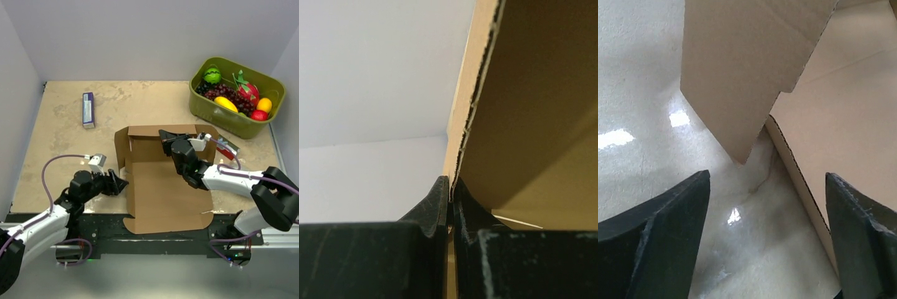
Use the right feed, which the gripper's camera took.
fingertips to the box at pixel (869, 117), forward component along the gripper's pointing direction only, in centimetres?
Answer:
11.4 centimetres
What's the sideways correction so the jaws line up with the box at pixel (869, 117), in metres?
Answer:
right by 0.098 metres
